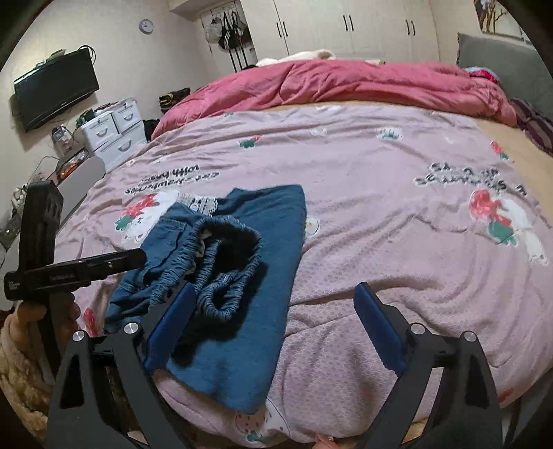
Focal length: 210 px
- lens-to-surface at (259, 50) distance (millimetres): 1936
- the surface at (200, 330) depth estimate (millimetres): 157
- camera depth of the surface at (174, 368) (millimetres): 139
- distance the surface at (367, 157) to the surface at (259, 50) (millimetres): 2651
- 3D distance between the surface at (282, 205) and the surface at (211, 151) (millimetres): 316
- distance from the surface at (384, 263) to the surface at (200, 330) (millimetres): 171
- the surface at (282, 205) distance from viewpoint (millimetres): 228
